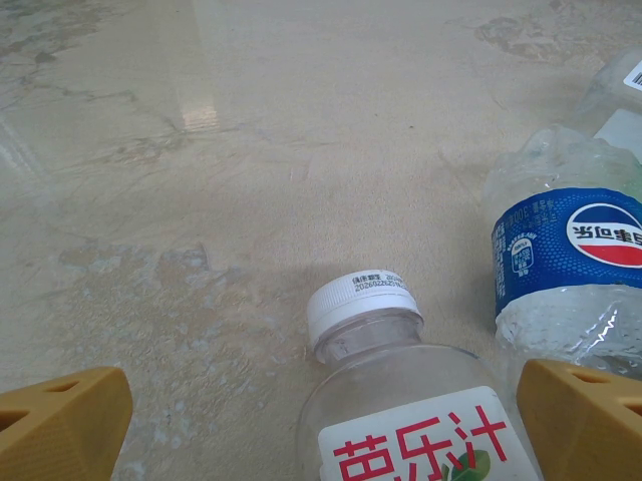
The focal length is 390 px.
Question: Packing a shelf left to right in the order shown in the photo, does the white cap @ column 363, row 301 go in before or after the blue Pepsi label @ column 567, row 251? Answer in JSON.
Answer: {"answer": "before"}

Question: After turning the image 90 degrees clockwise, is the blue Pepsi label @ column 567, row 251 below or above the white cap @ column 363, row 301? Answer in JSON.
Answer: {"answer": "below"}

